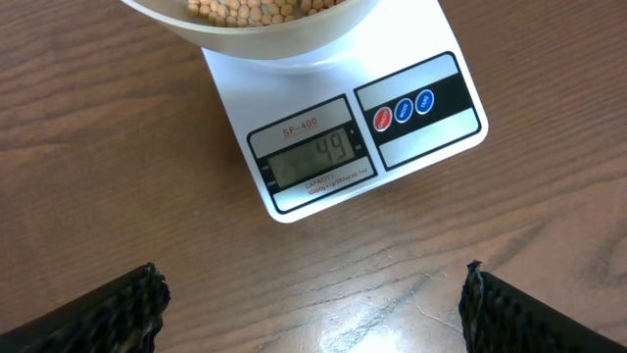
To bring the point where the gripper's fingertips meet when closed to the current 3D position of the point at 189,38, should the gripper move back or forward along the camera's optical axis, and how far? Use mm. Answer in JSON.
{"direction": "forward", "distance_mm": 38}

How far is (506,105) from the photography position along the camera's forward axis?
8.49 inches

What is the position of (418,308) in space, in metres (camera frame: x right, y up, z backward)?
(0.067, -0.086, -0.207)

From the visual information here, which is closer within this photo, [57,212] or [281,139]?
[281,139]

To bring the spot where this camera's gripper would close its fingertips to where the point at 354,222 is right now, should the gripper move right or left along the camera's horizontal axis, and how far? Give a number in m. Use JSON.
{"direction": "right", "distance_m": 0.026}

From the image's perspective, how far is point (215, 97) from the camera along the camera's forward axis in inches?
8.76

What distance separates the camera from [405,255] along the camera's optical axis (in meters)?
0.21

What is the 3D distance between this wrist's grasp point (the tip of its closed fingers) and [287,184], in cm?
10.9

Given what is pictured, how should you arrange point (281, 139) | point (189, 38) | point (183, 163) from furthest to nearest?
point (183, 163) → point (281, 139) → point (189, 38)

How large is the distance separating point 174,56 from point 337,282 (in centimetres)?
19.4

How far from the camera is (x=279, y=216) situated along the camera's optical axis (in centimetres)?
20.0

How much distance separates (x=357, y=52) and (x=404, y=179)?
8.8 cm

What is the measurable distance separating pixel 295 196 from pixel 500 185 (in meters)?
0.14

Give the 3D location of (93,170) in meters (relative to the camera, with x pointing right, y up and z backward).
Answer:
(-0.156, 0.005, -0.221)

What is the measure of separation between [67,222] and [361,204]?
0.20m

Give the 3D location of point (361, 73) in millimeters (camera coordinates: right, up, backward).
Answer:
(28, 65, -198)

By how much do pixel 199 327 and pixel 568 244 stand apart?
0.25 m

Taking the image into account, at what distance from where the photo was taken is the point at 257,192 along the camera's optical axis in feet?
0.71

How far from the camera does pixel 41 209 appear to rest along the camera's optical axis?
220mm

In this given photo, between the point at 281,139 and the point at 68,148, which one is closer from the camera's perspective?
the point at 281,139

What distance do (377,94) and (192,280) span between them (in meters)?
0.17

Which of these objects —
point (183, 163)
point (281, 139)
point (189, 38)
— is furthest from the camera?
point (183, 163)

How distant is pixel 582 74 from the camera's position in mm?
216

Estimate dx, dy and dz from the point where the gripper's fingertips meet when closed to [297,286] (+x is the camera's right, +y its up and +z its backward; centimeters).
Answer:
(-1.2, -3.9, -11.6)

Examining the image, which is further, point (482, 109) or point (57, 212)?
point (57, 212)

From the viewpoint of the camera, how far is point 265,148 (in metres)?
0.20

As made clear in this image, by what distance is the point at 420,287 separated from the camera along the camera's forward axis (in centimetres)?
20.8
